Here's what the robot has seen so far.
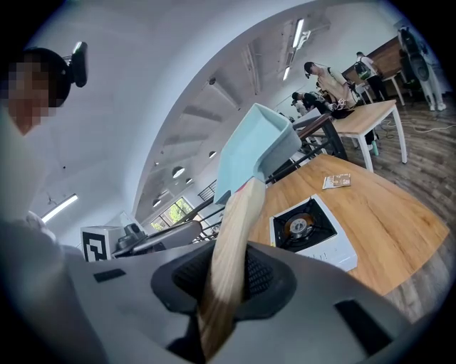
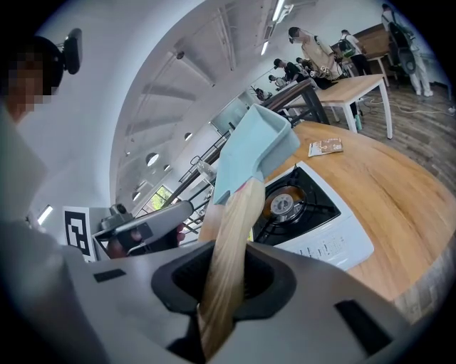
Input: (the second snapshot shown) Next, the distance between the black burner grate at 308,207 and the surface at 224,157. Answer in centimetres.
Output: 23.8
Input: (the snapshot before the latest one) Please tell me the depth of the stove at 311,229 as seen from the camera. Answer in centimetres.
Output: 29.4
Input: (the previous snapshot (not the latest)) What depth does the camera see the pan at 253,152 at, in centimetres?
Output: 19.0
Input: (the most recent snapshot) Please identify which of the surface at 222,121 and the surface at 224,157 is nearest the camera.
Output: surface at 224,157
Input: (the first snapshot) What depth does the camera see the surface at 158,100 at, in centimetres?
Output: 103.7
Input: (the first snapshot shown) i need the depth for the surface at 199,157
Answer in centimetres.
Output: 623.4
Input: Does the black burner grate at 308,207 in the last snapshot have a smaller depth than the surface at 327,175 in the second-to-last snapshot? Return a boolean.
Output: True
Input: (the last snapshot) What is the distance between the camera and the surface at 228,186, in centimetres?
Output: 20.6
